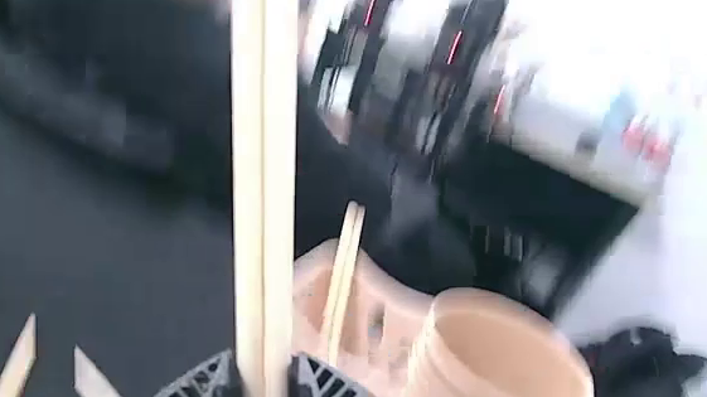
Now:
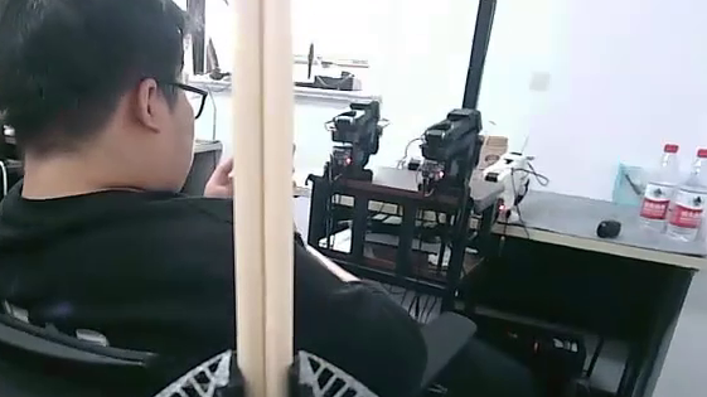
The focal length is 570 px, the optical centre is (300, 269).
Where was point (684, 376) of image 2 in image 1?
[604, 287]
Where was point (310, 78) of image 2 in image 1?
out of view
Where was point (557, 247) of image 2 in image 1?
[536, 150]
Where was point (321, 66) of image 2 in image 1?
out of view
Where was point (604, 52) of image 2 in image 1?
out of view
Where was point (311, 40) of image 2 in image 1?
out of view
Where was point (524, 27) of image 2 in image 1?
out of view
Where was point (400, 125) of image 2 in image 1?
out of view
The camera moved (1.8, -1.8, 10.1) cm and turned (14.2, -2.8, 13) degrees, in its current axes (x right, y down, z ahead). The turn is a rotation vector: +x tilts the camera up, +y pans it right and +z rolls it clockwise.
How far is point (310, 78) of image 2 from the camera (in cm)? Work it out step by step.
In image 1: out of view, so can't triangulate
Depth by eye ≈ 155.2 cm
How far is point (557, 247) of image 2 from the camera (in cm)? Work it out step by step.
In image 1: (536, 150)
Lens distortion: small
Without the rotation = (536, 150) rotated by (-14.2, 2.8, -13) degrees = (544, 239)
Disparity in x = 544 - 557 = -13 px
Pixels from centre = 544 - 300 = 244 px
Depth = (focal length × move right - pixels from centre × move ahead) / disparity = (570 × 1.8 - 244 × 10.1) / (-13) = (1026 - 2464.4) / (-13) = -1438.4 / (-13) = 110.6 cm
